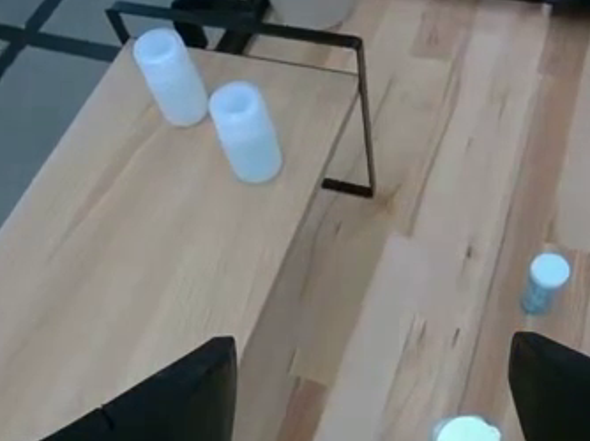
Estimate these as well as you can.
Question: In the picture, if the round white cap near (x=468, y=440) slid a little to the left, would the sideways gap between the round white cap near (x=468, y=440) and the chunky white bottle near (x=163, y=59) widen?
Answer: No

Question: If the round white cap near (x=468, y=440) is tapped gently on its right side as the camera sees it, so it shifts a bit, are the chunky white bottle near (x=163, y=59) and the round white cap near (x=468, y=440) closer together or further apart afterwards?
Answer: Closer together

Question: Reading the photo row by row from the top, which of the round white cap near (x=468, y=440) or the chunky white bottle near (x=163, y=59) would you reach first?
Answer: The chunky white bottle

